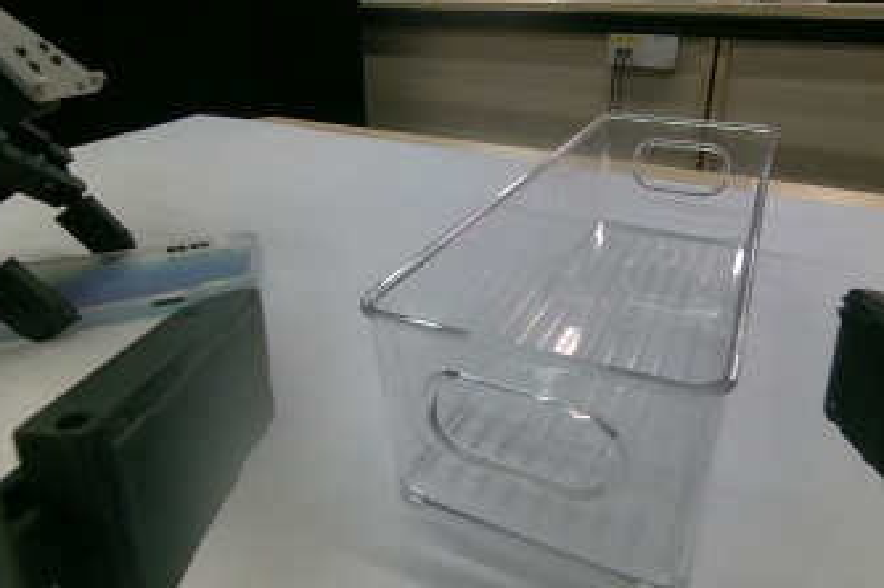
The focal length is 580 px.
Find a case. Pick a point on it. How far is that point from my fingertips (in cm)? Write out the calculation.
Where the fingertips would meet: at (539, 302), depth ≈ 11.2 cm
Case: at (559, 319), depth ≈ 28.6 cm
Ahead = object depth - fingertip depth = 28.6 - 11.2 = 17.4 cm
Right of the fingertips ≈ 2.4 cm
Down from the fingertips ≈ 1.8 cm
Straight-line distance = √(ahead² + right² + down²) = √(17.4² + 2.4² + 1.8²) = 17.7 cm
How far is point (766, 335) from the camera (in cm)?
27.0
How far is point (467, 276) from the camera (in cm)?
21.5
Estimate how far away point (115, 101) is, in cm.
98.4
